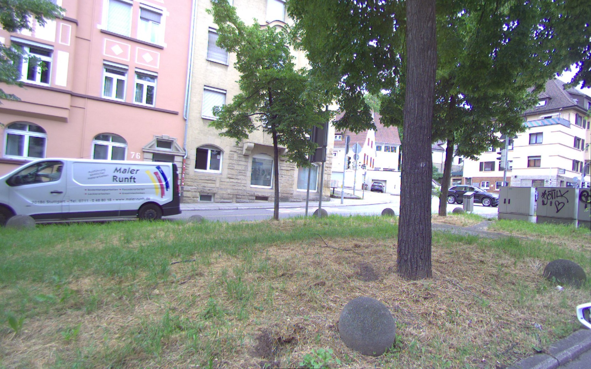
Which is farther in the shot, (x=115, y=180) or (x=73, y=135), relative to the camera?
(x=73, y=135)

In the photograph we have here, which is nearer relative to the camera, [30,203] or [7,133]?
[30,203]

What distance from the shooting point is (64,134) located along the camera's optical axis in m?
14.2

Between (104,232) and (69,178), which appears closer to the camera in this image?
(104,232)

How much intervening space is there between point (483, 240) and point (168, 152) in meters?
15.1

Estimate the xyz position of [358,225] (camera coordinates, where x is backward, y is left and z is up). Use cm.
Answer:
(-754, -150, -94)

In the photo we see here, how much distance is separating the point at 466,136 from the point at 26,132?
730 inches

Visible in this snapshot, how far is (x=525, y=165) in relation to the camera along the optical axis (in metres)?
41.6

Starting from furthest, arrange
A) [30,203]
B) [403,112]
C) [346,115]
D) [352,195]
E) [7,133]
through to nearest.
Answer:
1. [352,195]
2. [7,133]
3. [30,203]
4. [346,115]
5. [403,112]

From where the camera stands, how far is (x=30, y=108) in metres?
13.4

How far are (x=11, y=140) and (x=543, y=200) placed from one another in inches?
885

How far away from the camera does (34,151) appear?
14.2 meters

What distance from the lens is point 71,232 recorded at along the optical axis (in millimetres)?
5782

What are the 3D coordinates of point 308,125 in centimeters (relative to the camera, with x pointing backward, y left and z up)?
(-877, -32, 170)

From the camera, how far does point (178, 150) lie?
16.5 m

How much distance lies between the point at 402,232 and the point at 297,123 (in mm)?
4417

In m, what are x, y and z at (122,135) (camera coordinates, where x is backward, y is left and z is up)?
(-15.33, 8.89, 2.50)

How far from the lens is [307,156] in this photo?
395 inches

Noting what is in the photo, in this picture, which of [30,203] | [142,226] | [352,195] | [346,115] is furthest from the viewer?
[352,195]

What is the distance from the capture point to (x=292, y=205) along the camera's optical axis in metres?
17.4

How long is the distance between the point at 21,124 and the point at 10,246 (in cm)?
1652

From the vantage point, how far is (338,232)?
6.26m

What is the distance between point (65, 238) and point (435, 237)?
7.04 metres
